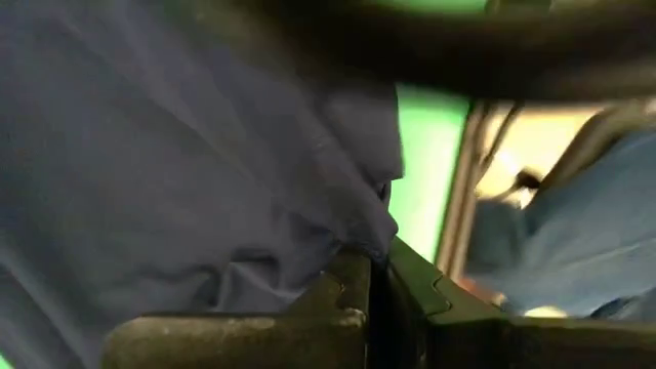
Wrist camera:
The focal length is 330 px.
(1) Which is closest to the camera between point (473, 182) and point (49, 136)?
Solution: It's point (49, 136).
(2) Range to point (30, 159)?
Solution: Point (30, 159) sits about 0.142 metres away.
(3) Which is nearer in depth, point (586, 338) or point (35, 183)?
Solution: Point (586, 338) is nearer the lens.
(4) How far is it from point (49, 136) over to point (30, 159)?
Solution: My estimate is 0.012 metres.
